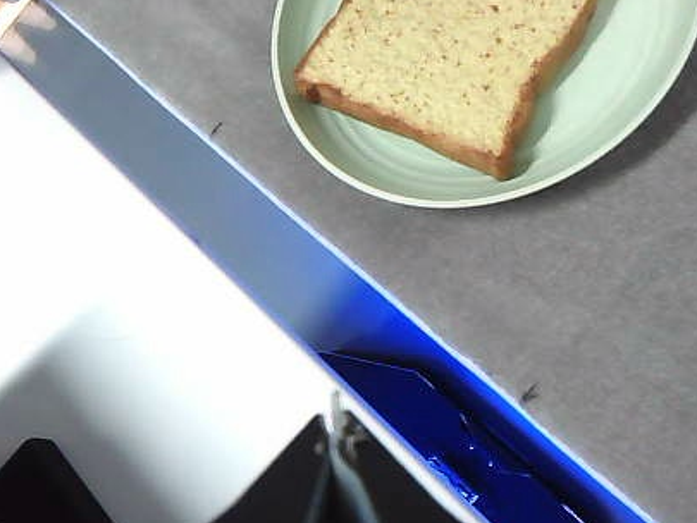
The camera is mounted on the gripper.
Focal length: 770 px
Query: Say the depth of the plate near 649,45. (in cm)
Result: approximately 34.2 centimetres
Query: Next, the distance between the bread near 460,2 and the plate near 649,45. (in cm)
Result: approximately 8.6 centimetres
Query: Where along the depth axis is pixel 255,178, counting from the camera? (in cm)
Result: approximately 40.5 centimetres
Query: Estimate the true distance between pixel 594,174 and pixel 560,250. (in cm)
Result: approximately 3.7 centimetres
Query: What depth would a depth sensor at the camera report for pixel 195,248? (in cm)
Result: approximately 40.6 centimetres
